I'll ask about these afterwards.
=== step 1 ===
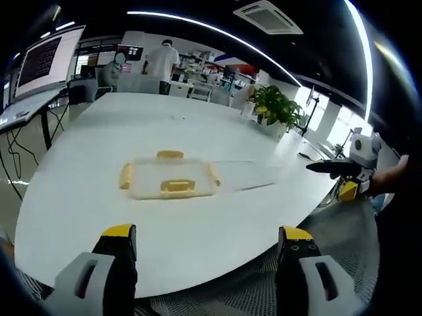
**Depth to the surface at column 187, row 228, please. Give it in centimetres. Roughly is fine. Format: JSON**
{"answer_cm": 20}

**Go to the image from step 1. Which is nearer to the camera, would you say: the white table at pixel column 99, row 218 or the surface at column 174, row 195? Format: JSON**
{"answer": "white table at pixel column 99, row 218"}

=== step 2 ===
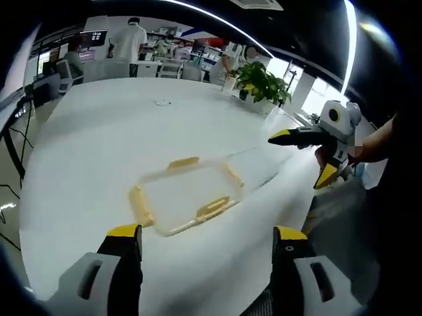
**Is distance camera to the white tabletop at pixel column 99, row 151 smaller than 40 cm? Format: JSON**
{"answer": true}

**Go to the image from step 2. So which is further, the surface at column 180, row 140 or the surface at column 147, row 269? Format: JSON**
{"answer": "surface at column 180, row 140"}

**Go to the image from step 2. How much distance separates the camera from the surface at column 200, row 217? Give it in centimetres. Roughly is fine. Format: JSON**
{"answer_cm": 19}

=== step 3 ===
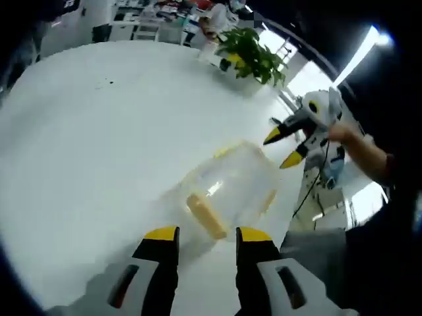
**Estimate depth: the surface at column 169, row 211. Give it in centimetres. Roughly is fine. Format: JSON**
{"answer_cm": 19}

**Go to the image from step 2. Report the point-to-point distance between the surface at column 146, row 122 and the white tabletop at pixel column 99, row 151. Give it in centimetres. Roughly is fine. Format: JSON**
{"answer_cm": 17}

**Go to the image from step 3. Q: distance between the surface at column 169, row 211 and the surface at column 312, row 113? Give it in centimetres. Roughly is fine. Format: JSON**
{"answer_cm": 32}

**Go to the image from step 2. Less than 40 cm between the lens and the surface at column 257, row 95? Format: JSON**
{"answer": false}

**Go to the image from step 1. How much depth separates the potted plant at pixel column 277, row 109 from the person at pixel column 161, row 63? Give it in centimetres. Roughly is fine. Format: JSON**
{"answer_cm": 123}

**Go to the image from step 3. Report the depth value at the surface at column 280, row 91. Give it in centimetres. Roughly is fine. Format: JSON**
{"answer_cm": 275}

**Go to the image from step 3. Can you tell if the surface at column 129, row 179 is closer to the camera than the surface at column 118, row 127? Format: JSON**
{"answer": true}

